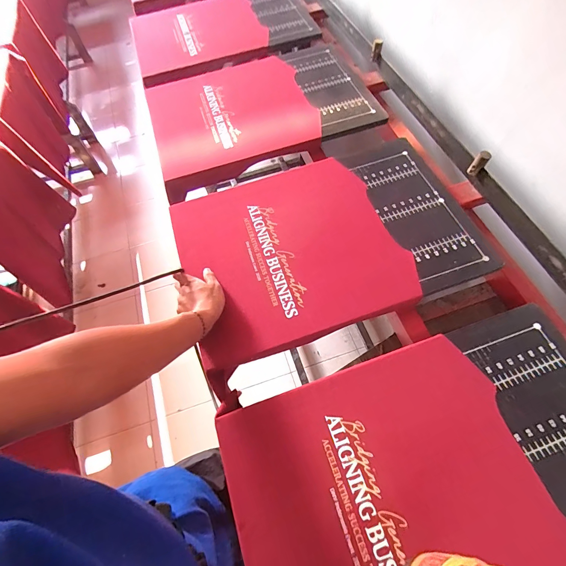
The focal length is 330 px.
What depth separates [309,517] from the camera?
466mm

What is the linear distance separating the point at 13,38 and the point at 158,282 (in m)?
1.359

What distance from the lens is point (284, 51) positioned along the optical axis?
1155 mm

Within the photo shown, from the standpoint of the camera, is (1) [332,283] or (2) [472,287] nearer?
(1) [332,283]

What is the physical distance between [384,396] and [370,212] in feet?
1.271

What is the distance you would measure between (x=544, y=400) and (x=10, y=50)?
206.7 cm

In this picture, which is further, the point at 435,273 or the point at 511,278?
the point at 511,278

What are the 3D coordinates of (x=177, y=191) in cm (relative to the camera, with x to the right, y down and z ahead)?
(-27.9, -24.1, 86.1)

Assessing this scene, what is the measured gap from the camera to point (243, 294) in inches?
24.88

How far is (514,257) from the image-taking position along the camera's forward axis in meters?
0.716

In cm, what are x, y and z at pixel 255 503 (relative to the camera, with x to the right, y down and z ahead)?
(-4.1, 32.5, 48.1)

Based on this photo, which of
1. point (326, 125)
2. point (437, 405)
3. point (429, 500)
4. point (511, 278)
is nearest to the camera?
point (429, 500)

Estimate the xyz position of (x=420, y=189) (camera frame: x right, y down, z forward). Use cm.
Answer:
(30.6, -20.8, 72.8)

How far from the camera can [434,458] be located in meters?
0.487

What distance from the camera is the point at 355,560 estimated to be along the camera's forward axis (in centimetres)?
43.6

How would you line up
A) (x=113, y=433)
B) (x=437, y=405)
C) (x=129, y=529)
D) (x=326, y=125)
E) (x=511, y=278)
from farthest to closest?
(x=113, y=433) > (x=326, y=125) > (x=511, y=278) > (x=437, y=405) > (x=129, y=529)

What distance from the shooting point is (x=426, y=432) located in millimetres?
503

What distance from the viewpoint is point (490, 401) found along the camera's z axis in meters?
0.521

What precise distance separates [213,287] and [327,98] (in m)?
0.719

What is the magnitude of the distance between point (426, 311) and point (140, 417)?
1.251m

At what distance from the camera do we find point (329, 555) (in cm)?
44.3

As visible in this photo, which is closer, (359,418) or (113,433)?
(359,418)

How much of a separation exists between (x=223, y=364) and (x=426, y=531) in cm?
38.4
